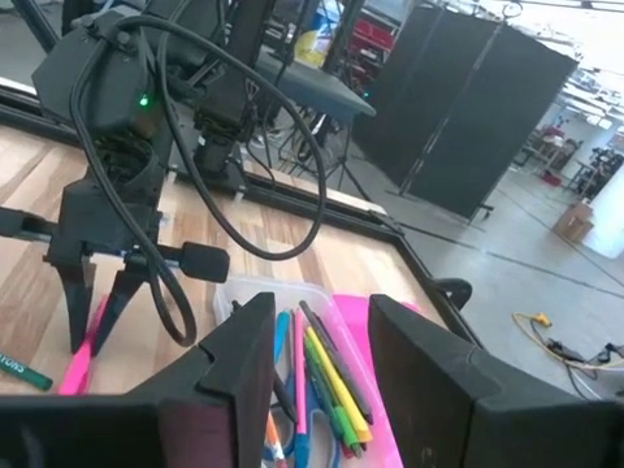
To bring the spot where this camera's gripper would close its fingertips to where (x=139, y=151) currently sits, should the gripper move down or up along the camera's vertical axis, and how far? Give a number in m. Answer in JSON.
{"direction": "up", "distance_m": 0.078}

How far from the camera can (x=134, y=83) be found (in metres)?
0.253

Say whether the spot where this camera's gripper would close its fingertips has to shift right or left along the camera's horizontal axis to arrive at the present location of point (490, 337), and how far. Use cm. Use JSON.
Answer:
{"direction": "right", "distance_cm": 106.3}

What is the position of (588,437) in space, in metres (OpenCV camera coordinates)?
(0.026, 0.019, 0.041)

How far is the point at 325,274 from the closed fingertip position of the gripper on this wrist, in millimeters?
484

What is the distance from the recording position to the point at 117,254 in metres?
0.328

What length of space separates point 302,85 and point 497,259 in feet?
10.475

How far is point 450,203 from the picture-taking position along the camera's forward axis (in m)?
4.210

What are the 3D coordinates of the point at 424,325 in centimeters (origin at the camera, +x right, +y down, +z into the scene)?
(2.2, 1.8, 8.6)

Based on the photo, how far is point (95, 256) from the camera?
0.415 m

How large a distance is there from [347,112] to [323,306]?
0.831 m

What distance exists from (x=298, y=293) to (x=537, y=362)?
259.8 cm

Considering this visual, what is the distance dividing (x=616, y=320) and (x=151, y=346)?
4.448 m

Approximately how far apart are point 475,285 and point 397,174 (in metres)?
1.473

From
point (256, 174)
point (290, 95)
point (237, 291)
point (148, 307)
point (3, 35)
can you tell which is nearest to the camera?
point (148, 307)

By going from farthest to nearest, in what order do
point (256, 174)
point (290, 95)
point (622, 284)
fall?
point (622, 284)
point (290, 95)
point (256, 174)

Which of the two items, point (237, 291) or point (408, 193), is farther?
point (408, 193)

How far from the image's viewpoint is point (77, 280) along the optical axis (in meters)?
0.310

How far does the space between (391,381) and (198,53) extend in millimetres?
315

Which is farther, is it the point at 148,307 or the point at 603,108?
the point at 603,108

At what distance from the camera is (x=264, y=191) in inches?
27.58

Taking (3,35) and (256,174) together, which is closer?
(256,174)

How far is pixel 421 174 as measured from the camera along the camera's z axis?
4.101 m

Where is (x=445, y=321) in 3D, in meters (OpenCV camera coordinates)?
(0.193, 0.128, 0.629)

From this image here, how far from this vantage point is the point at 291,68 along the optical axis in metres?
1.227

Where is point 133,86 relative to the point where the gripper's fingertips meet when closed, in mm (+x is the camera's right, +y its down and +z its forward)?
(-113, -110, 143)

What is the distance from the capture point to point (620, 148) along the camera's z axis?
4.996 metres
